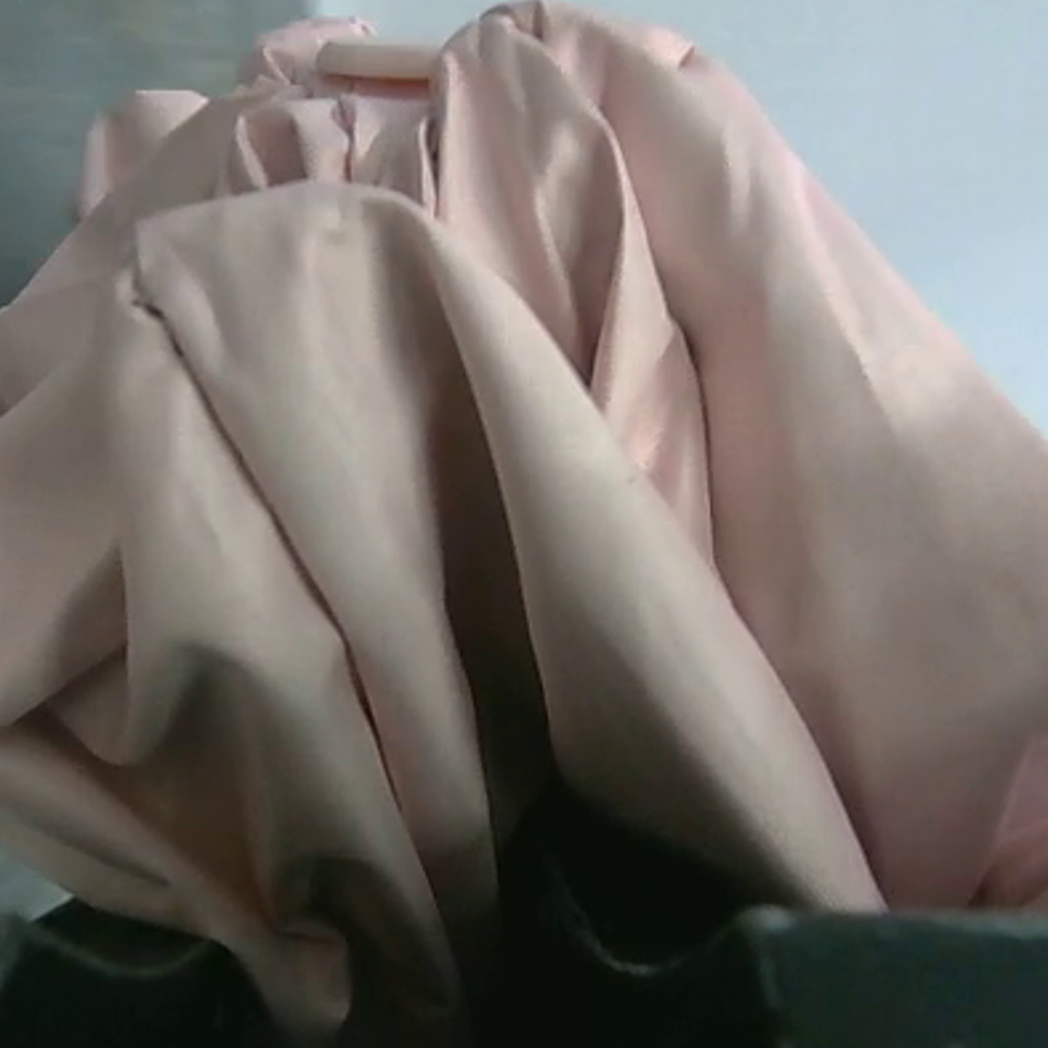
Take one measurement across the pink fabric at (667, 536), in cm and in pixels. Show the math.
Real span ≈ 7.5 cm
Endpoints: (266, 1001), (894, 275)
Span in pixels = sqrt((894 - 266)^2 + (1001 - 275)^2) = 960 px
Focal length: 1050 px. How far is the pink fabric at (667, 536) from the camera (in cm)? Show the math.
Depth = focal length * real span / span in pixels = 1050 * 7.5 / 960 = 8.2 cm
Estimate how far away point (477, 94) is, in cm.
8.9
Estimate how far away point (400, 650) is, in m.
0.075
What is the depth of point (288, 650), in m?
0.069
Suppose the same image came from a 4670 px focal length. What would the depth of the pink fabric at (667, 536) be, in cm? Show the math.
Depth = focal length * real span / span in pixels = 4670 * 7.5 / 960 = 36.5 cm
